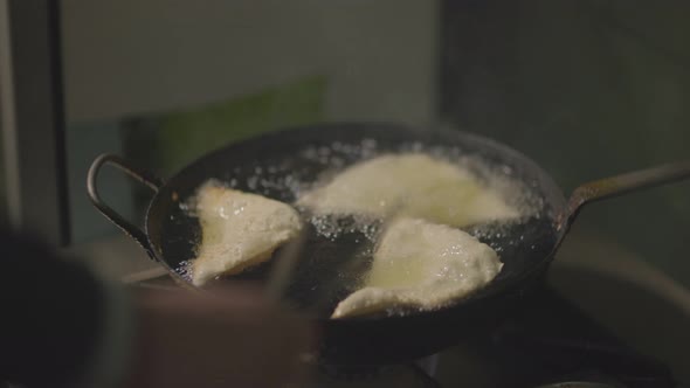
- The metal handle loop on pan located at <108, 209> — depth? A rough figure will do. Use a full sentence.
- The metal handle loop on pan located at <108, 209> appears at a camera distance of 82 cm.
